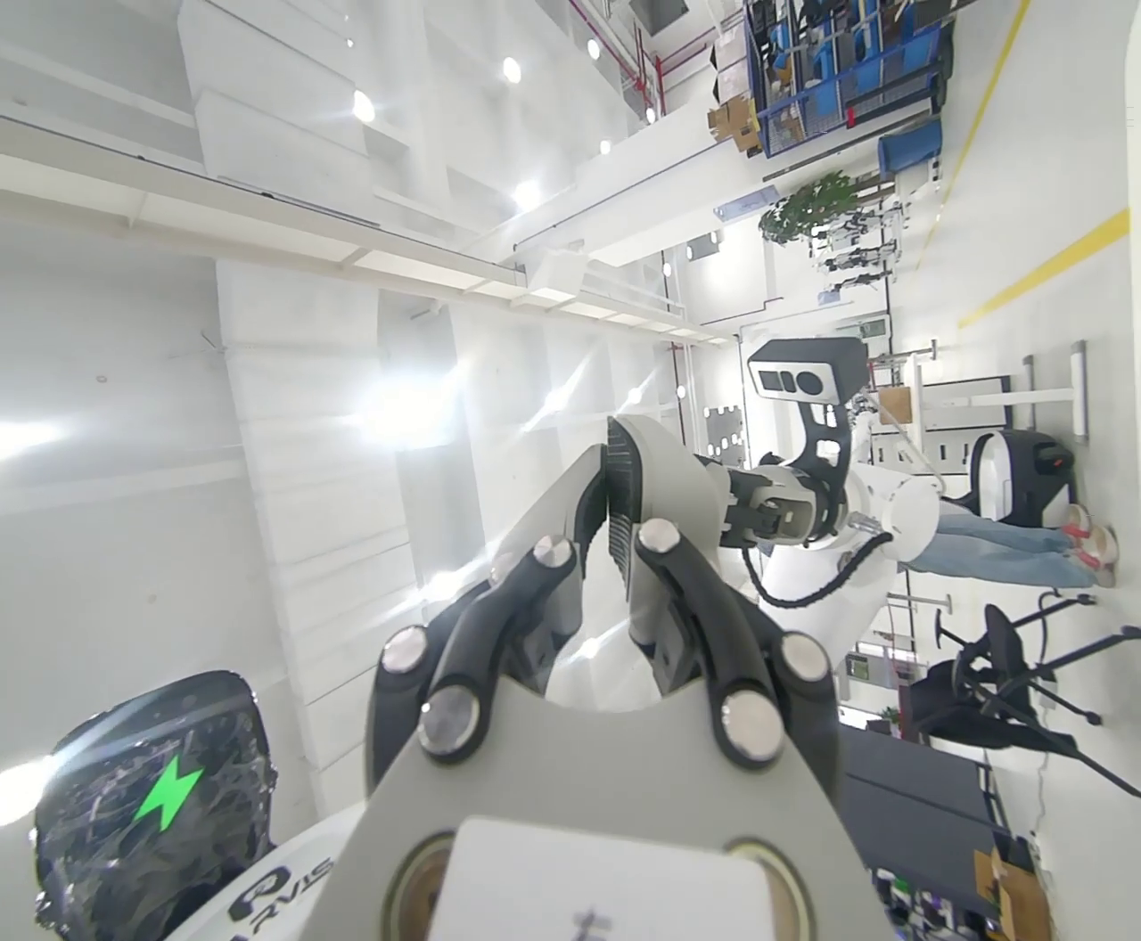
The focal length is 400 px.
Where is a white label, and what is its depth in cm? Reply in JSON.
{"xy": [517, 880], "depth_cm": 4.5}
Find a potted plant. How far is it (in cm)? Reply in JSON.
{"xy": [830, 197], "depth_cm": 476.8}
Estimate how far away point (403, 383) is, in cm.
492.6
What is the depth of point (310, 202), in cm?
375.6
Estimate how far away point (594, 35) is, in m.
5.416
